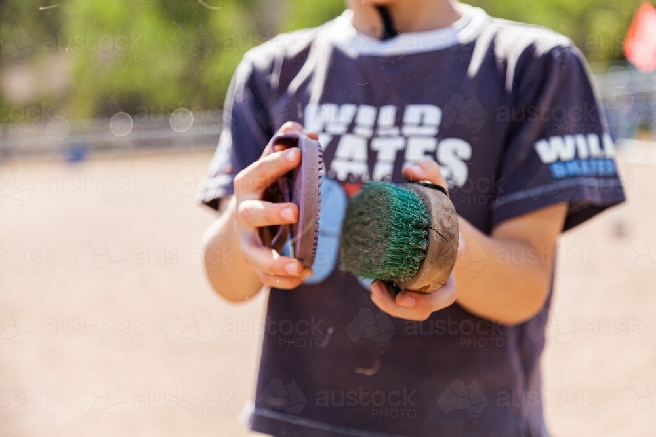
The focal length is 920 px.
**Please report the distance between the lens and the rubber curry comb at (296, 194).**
752 mm

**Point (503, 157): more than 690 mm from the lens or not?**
Yes

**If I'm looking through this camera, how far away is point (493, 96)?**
897 mm

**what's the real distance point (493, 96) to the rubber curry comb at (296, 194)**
256 mm

